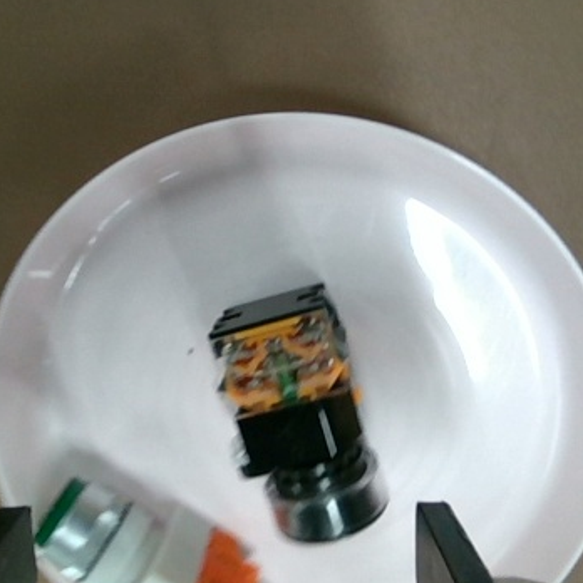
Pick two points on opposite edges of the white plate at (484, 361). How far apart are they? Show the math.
True size ≈ 18.0 cm
Opposite edges: (54, 216), (582, 548)
Size in the image = √((582 - 54)² + (548 - 216)²) = 624 px
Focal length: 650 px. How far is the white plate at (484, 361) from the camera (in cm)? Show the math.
Depth = focal length × true size / size in the image = 650 × 18.0 / 624 = 18.8 cm
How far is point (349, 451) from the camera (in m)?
0.180
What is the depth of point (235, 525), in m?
0.215
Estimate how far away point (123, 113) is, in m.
0.187
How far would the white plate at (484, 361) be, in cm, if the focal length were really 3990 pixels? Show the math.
Depth = focal length × true size / size in the image = 3990 × 18.0 / 624 = 115.1 cm
